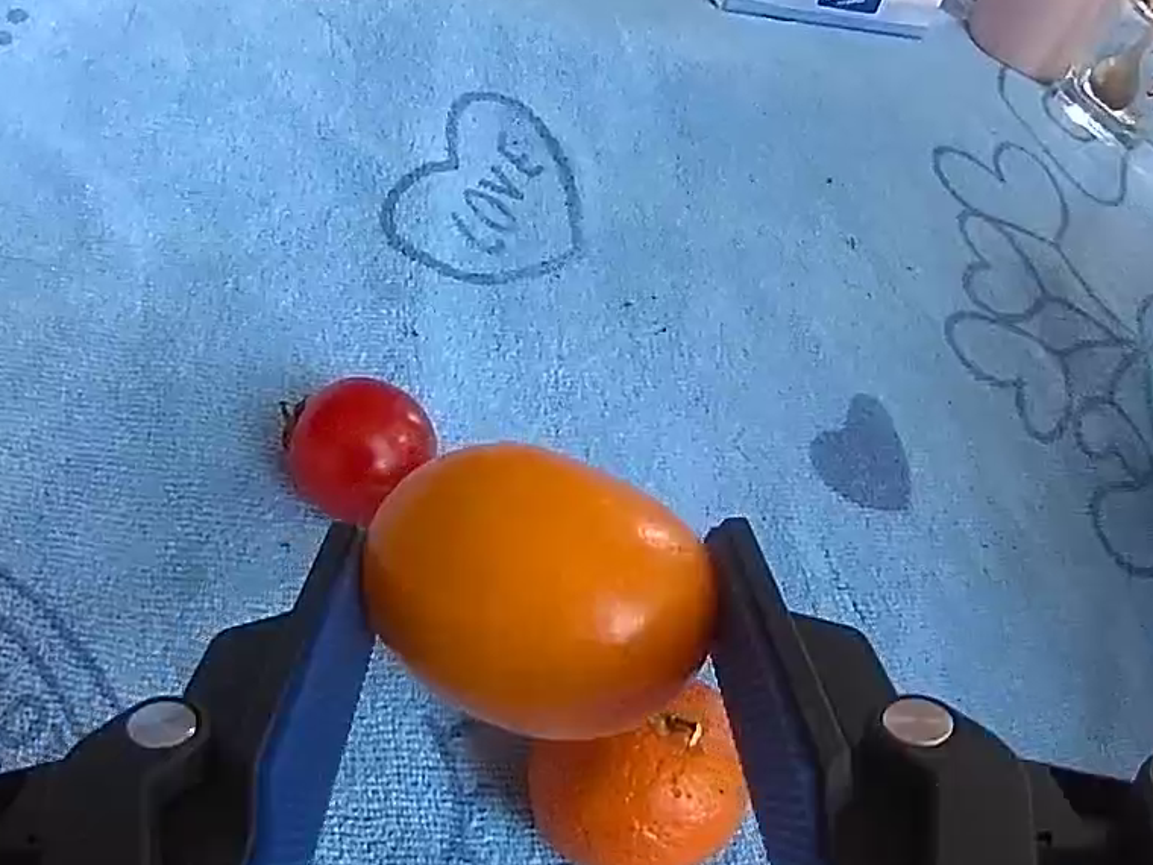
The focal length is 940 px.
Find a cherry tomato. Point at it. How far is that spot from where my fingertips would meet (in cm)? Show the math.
Where the fingertips would meet: pixel (537, 549), depth: about 13.1 cm
Cherry tomato: pixel (358, 445), depth: about 17.5 cm
Forward = object depth - fingertip depth = 17.5 - 13.1 = 4.4 cm
Right of the fingertips: about -3.4 cm
Down from the fingertips: about -0.8 cm
Total distance = sqrt(forward^2 + right^2 + down^2) = sqrt(4.4^2 + (-3.4)^2 + (-0.8)^2) = 5.6 cm
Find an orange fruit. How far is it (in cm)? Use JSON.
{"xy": [539, 594], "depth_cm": 9.8}
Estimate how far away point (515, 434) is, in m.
0.212
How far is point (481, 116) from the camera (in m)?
0.288
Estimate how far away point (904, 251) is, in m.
0.299
